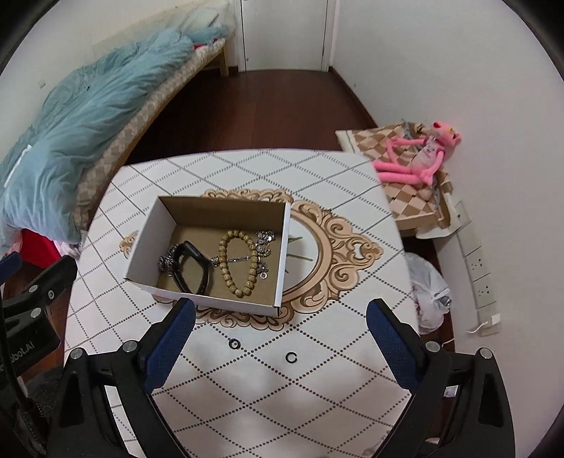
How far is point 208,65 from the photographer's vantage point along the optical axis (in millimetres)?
1616

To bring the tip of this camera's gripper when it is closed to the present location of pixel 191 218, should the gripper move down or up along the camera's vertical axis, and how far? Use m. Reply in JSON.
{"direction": "up", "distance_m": 0.066}

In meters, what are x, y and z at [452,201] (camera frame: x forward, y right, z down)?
(0.568, 0.591, -0.131)

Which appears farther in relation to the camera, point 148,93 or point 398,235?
point 148,93

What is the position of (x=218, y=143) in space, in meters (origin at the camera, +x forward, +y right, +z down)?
(1.101, -0.347, -0.536)

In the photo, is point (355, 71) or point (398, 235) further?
point (355, 71)

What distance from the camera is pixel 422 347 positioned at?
0.209 feet

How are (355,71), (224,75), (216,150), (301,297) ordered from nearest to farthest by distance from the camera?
(301,297), (216,150), (355,71), (224,75)

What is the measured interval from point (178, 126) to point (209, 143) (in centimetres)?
37.3

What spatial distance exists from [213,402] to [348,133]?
92.1cm

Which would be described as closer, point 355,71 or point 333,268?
point 333,268

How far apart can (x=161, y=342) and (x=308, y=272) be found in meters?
0.226

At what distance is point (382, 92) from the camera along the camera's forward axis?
91.9cm

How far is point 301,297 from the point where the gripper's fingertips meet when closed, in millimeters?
141

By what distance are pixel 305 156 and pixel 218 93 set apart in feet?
5.290

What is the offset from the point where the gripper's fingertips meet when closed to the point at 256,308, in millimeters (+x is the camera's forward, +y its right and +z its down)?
(78, -25, 32)

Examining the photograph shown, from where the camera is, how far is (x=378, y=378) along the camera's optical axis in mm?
209

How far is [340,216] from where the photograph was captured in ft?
1.052

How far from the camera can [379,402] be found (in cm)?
19.3

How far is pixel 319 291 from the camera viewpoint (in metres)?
0.267

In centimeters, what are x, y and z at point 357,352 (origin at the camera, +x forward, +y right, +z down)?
(22.8, 9.4, 13.8)

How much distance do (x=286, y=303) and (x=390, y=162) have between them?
69.9cm

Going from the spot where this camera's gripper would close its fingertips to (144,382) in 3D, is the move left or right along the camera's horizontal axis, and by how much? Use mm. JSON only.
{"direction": "left", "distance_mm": 48}

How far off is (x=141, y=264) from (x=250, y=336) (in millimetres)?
160

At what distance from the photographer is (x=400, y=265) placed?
0.926 ft

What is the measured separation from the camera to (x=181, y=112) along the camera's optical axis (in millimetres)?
1312

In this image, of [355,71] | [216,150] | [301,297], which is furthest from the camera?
[355,71]
